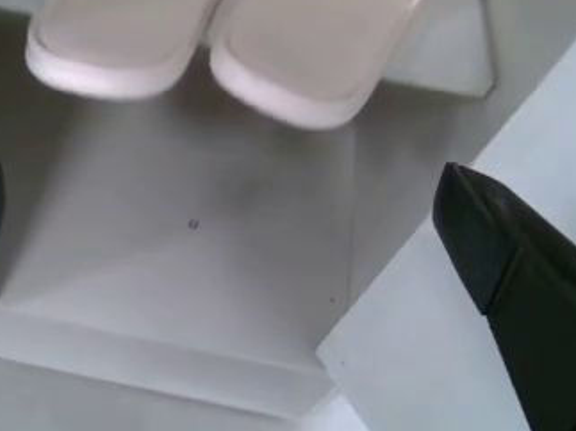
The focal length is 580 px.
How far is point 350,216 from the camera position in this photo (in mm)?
500

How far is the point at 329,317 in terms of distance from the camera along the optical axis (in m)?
0.46

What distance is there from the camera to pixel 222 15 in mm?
277

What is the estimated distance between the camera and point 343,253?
48.3 centimetres

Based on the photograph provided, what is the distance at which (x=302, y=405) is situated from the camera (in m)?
0.52

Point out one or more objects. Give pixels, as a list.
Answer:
- slippers (312, 15)

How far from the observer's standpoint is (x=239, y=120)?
1.697 ft

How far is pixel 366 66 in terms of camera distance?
0.27 m

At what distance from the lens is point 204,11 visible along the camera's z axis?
26.8 centimetres
